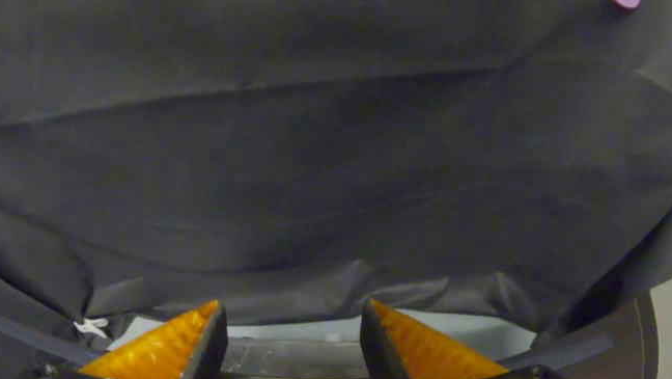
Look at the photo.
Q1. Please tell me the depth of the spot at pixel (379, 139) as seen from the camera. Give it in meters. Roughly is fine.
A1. 0.41 m.

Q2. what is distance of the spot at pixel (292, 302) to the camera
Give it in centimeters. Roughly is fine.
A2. 90 cm.

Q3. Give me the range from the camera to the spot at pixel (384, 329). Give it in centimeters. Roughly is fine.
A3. 12 cm.

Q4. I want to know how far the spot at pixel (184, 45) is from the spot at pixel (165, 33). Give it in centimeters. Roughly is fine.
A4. 2 cm.

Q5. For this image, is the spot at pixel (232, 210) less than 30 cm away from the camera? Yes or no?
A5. No.

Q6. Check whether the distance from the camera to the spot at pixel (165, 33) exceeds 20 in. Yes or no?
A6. No.

